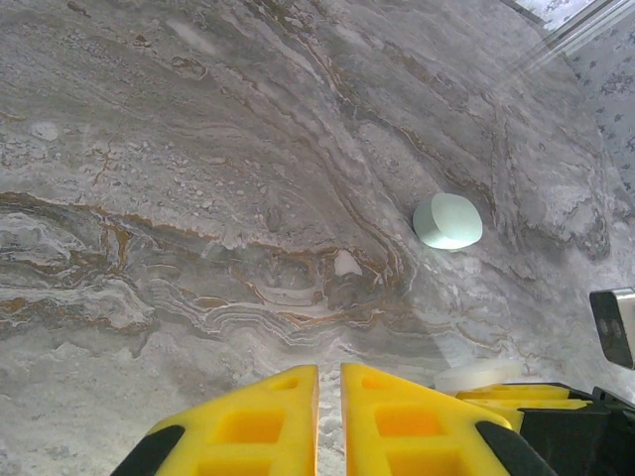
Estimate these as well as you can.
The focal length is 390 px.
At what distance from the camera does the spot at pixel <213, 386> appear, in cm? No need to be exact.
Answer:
19 centimetres
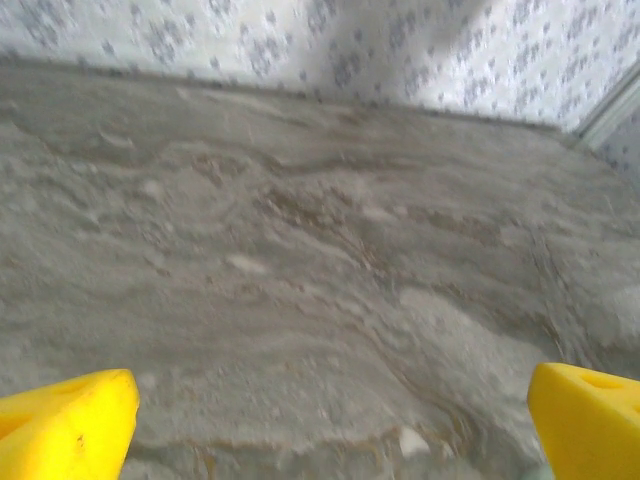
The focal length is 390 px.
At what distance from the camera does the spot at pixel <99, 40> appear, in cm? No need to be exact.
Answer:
42 centimetres
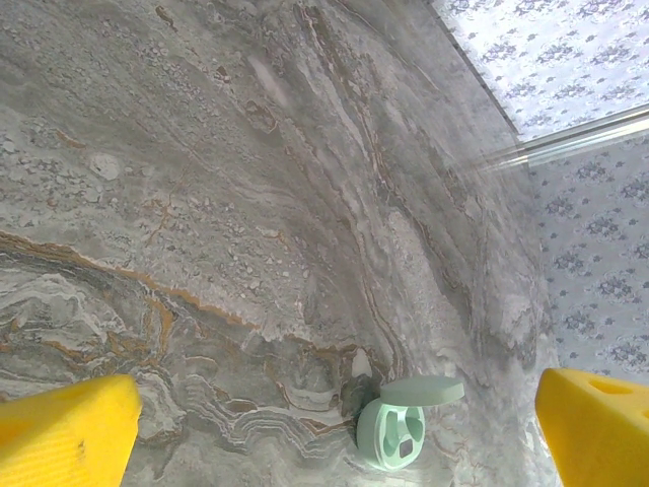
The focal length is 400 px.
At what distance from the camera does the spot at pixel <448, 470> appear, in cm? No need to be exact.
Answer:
31 centimetres
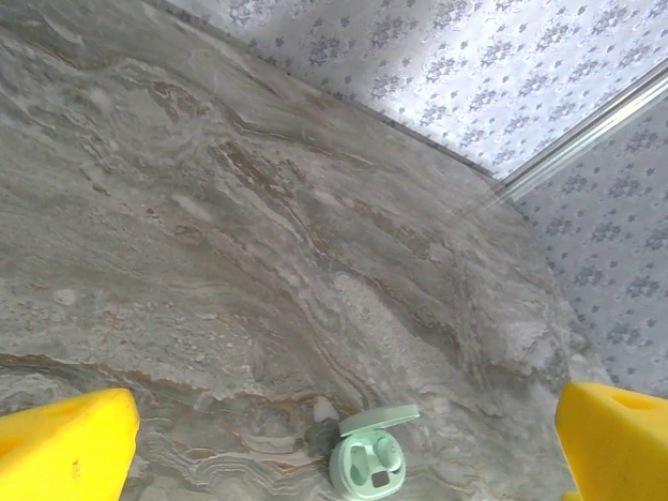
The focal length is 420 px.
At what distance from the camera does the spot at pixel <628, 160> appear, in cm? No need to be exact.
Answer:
76 centimetres
